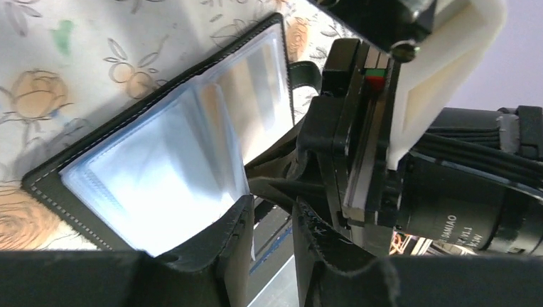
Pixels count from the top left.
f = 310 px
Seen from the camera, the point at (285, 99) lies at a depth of 23.4 cm.
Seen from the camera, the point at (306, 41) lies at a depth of 22.4 cm.
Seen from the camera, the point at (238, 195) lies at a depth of 21.9 cm.
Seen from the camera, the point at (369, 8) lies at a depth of 6.2 cm.
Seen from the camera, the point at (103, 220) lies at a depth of 15.8 cm.
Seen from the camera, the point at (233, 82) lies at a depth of 18.7 cm.
